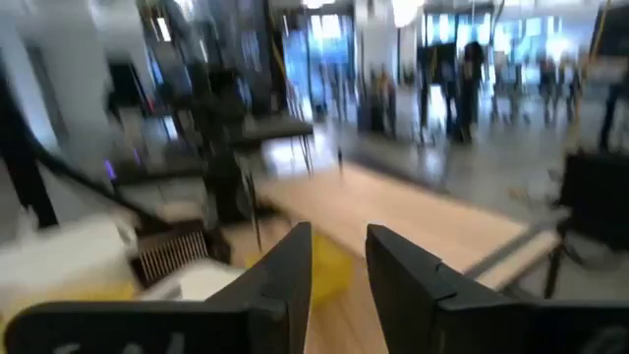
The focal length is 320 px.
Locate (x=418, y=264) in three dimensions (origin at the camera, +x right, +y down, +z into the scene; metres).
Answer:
(0.025, 0.020, 0.075)

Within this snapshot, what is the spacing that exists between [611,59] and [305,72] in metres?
2.629

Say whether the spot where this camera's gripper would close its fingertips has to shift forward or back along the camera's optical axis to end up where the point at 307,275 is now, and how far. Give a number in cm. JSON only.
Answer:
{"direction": "back", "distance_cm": 2.8}

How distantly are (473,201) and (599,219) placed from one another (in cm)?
81.0

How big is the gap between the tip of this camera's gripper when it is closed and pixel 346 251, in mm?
265

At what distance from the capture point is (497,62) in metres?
3.372

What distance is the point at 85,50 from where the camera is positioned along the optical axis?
3114 millimetres

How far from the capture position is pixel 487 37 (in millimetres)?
3308

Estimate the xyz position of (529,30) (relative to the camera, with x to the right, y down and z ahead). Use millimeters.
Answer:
(2182, -1499, 3209)

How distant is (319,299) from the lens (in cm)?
49.0

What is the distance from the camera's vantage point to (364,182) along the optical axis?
1.775ft

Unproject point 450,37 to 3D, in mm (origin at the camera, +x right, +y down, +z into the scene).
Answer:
(1434, -1479, 3333)

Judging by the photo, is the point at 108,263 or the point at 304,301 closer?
the point at 304,301

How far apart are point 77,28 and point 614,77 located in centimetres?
451.9

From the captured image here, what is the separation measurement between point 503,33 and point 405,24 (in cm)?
101.1

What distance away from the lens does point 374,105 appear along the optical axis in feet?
12.043

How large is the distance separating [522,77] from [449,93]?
742 mm

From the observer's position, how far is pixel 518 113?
3.468 meters

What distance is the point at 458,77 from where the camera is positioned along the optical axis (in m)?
3.433

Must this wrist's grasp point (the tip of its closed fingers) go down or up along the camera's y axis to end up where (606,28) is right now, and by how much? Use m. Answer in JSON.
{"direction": "up", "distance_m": 1.048}

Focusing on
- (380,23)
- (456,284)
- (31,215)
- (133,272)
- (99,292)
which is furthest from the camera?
(380,23)

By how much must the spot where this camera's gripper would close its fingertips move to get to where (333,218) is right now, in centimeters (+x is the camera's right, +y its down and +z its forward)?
(1.6, 3.4, 31.8)

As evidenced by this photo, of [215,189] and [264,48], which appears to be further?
[264,48]

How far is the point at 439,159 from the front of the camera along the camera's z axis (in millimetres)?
3085

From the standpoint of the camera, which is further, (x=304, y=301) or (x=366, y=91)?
(x=366, y=91)

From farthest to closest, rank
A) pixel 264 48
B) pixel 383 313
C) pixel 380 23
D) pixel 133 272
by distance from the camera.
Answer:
pixel 380 23 → pixel 264 48 → pixel 133 272 → pixel 383 313

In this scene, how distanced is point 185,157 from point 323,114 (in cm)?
288.1
